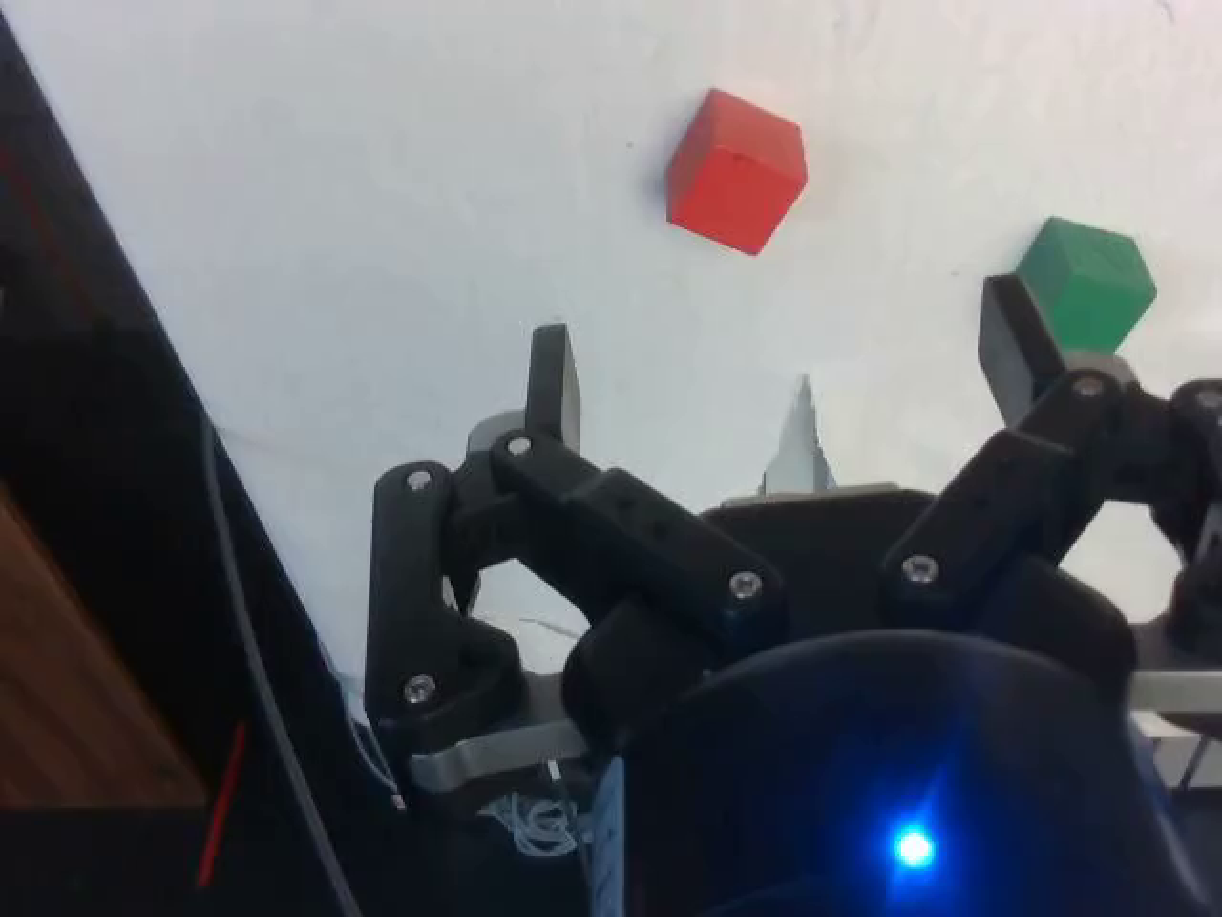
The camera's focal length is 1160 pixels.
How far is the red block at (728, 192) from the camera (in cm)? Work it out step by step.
Physical size ≈ 6.6 cm
Edge pixels: (708, 238), (765, 111)
Apparent size = √((765 - 708)² + (238 - 111)²) = 139 px
Depth = focal length · physical size / apparent size = 1160 · 6.6 / 139 = 55.1 cm
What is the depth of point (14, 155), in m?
1.245
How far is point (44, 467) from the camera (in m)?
1.427
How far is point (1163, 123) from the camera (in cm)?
56.6
